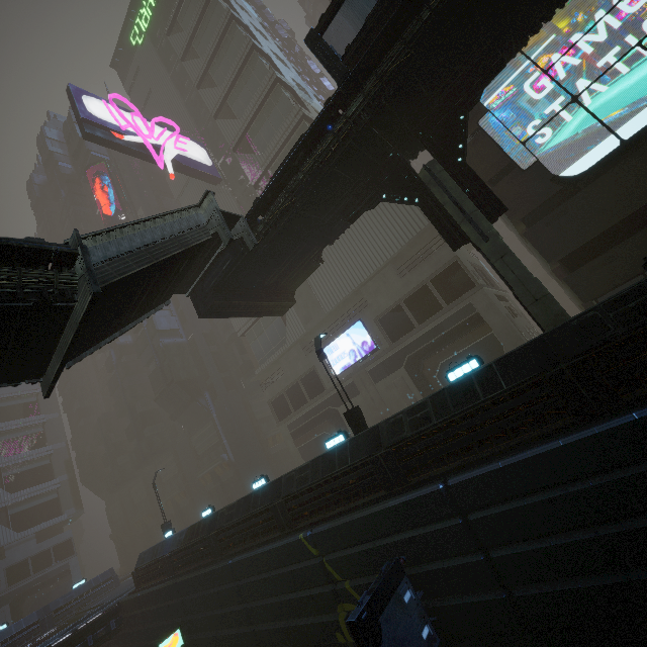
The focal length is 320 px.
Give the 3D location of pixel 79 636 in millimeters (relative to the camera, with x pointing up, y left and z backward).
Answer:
(-20356, 15884, -21047)

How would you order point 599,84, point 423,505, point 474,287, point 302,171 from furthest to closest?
1. point 474,287
2. point 599,84
3. point 302,171
4. point 423,505

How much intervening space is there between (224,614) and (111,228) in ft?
58.8

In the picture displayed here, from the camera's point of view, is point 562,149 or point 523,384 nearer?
point 523,384

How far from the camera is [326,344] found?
30.2 metres

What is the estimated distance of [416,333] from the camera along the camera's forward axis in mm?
24906

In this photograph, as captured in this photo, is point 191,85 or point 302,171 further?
point 191,85

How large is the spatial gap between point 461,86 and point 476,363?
10020 millimetres

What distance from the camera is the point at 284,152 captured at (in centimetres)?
3325

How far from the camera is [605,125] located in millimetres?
14531

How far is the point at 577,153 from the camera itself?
1514cm

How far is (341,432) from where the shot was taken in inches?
541

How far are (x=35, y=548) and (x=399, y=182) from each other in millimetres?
71445

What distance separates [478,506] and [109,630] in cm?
2857

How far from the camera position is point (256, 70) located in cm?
3525

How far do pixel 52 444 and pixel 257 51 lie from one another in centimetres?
7183

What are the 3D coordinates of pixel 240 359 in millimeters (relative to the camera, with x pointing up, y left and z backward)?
(-4673, 10860, -42125)

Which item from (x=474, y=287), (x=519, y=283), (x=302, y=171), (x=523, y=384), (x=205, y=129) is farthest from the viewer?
(x=205, y=129)

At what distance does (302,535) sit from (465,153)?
1565 centimetres

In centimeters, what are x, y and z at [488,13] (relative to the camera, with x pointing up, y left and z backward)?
(972, -519, -1015)

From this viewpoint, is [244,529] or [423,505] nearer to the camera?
[423,505]

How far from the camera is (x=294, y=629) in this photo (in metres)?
12.8

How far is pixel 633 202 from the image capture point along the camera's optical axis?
14.3 metres
